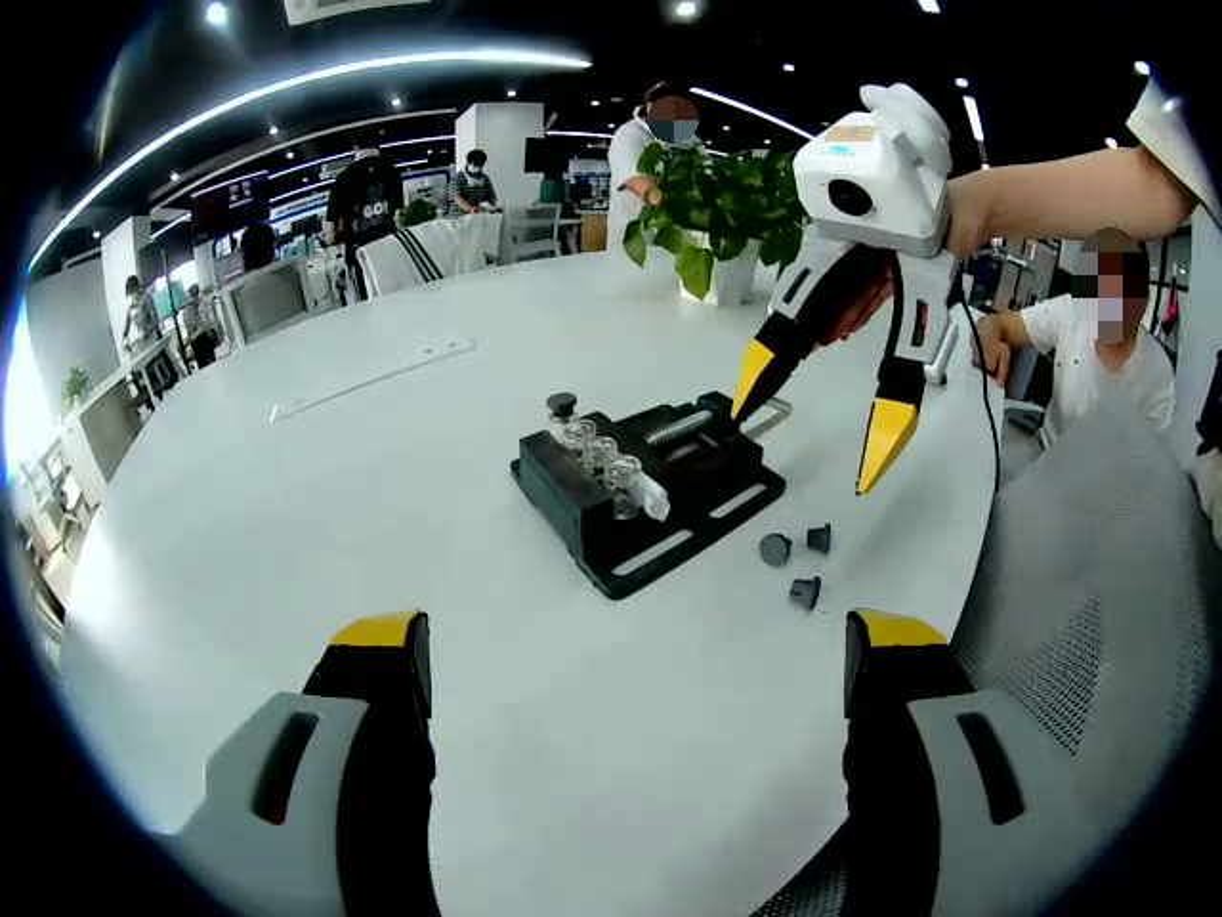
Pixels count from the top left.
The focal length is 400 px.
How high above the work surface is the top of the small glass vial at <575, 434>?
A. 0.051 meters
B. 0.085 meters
A
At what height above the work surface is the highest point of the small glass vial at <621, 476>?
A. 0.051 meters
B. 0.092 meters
A
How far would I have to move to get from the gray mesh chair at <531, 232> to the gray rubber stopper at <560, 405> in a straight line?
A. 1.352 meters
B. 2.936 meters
B
